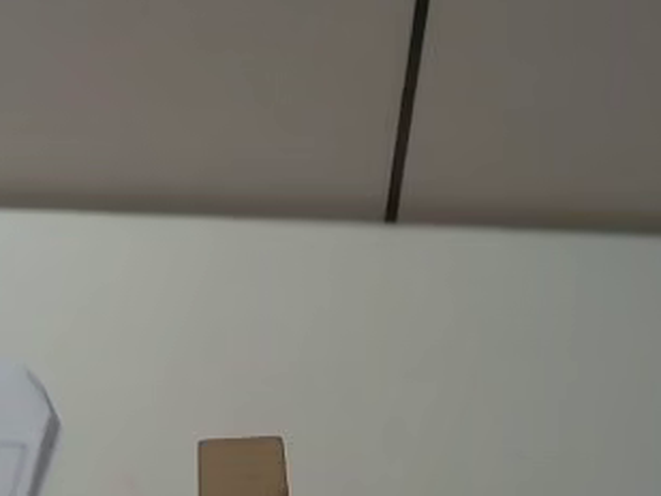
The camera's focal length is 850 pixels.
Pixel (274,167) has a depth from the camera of 31.8 centimeters.
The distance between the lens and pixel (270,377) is 27.2 centimeters.
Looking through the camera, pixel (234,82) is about 29.3 centimeters away.
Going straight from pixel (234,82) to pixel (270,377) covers 10.2 centimeters.
